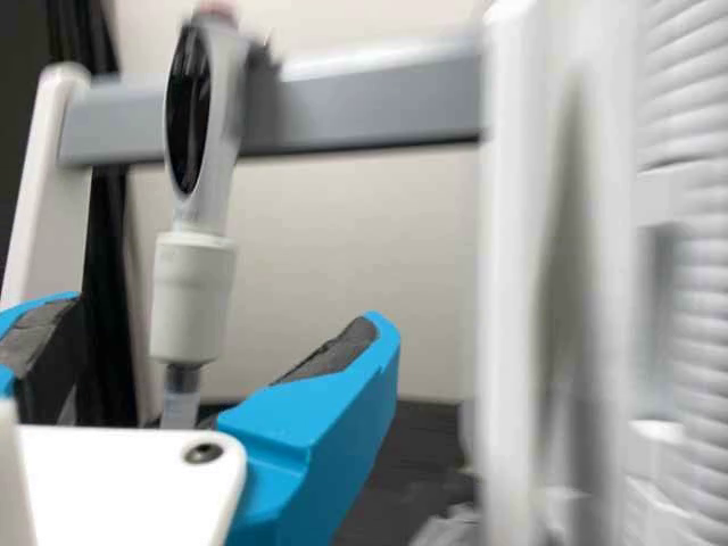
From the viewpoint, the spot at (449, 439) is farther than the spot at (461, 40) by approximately 410 millimeters.
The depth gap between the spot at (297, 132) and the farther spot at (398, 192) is 658 millimeters.
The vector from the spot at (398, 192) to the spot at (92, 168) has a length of 650 millimeters.
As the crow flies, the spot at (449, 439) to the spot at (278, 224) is 553 millimeters.
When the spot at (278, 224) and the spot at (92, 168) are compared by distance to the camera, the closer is the spot at (92, 168).
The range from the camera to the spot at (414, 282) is 918 millimeters.
